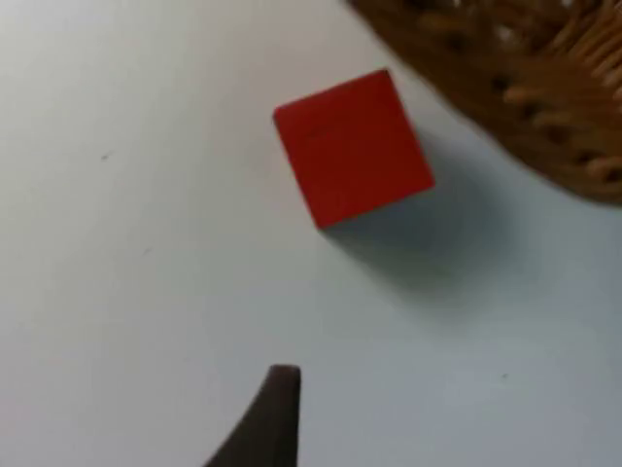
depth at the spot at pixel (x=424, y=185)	22.0cm
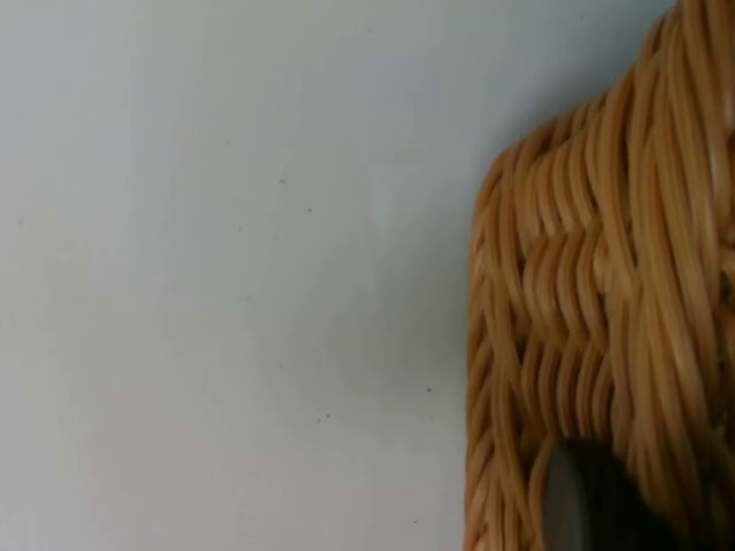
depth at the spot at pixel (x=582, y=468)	10.1cm
